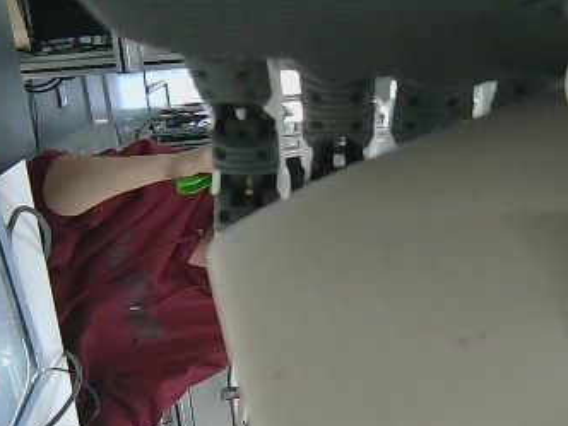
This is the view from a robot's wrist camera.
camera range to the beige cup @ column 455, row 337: 10.7 cm
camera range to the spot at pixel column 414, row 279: 10.9 cm
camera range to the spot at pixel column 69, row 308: 145.6 cm
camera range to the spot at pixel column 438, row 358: 10.8 cm
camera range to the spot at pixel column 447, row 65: 9.9 cm
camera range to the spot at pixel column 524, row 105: 11.5 cm
